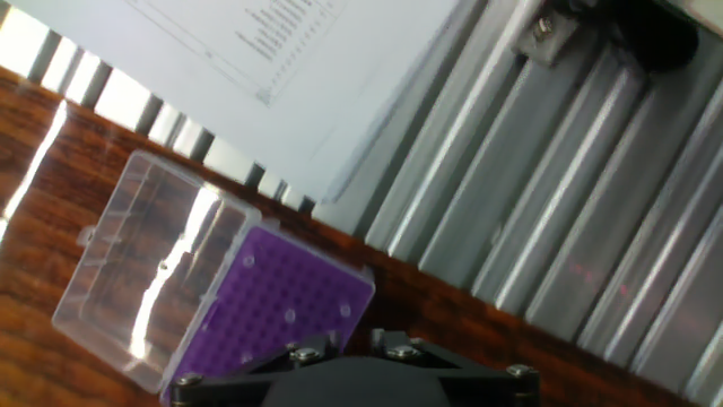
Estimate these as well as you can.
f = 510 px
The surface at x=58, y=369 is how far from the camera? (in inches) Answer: It's about 13.7 inches away.
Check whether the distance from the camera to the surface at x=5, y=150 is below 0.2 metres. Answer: No
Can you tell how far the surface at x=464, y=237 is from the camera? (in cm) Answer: That's 33.9 centimetres.
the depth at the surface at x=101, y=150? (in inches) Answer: 13.3 inches, roughly.
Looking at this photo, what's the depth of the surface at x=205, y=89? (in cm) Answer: I'd estimate 33.4 centimetres.
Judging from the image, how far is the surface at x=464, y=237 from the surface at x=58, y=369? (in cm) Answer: Best guess: 29.0 centimetres.
